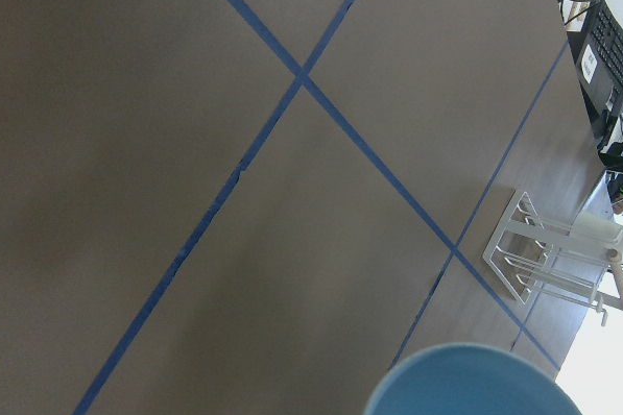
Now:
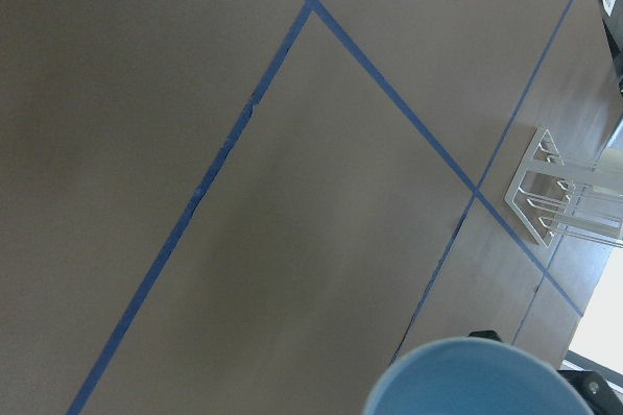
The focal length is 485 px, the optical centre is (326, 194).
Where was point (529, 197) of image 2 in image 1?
[507, 256]
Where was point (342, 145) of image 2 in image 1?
[325, 207]
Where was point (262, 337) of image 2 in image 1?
[236, 392]
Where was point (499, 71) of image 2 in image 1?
[479, 137]
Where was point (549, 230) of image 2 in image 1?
[526, 287]
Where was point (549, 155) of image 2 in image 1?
[527, 216]
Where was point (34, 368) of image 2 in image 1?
out of view
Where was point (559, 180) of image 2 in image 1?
[537, 240]
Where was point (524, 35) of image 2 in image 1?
[504, 104]
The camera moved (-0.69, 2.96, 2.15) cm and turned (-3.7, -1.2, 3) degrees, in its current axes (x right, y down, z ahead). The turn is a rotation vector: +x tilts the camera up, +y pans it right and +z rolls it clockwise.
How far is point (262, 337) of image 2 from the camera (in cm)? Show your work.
Same point in image 1: (236, 392)
Lens distortion: small
Without the rotation = (236, 392) rotated by (3.7, 1.2, -3) degrees = (258, 360)
Parallax in y = 360 − 337 = 23 px
Pixels from centre = 360 − 194 = 166 px
Depth = (focal length × move down − pixels from centre × move ahead) ÷ parallax = (485 × 2.96 − 166 × 2.15) ÷ 23 = (1435.6 − 356.9) ÷ 23 = 1078.7 ÷ 23 = 46.9 cm
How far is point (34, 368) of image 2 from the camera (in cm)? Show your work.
Same point in image 1: out of view, so can't triangulate
Estimated depth ≈ 32.9 cm
